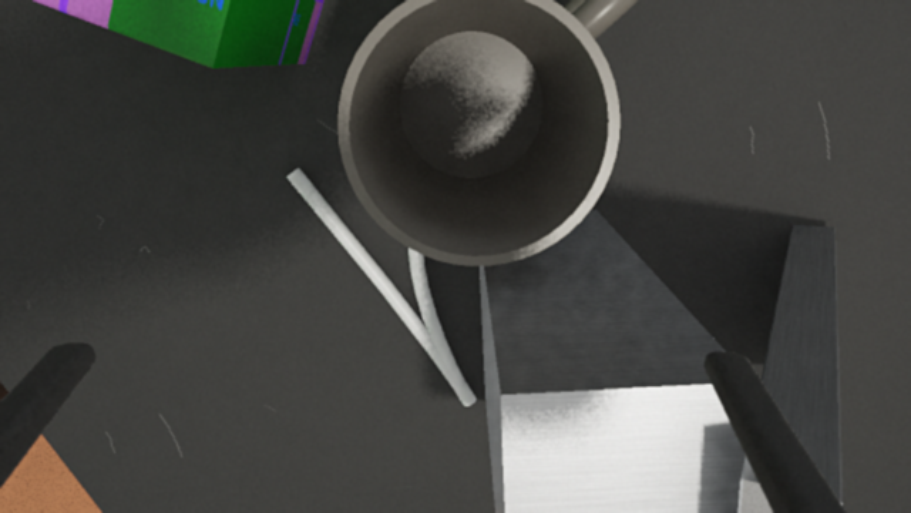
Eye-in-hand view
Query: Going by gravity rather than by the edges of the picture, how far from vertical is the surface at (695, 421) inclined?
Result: About 90 deg.
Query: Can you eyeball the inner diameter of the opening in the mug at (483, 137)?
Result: About 2.8 inches.
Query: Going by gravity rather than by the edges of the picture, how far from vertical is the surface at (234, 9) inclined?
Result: About 1 deg.
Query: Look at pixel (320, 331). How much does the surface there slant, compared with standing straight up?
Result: About 90 deg.
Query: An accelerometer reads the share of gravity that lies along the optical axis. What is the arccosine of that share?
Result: About 17 deg.
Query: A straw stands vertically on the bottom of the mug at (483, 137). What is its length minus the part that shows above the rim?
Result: About 3.6 inches.
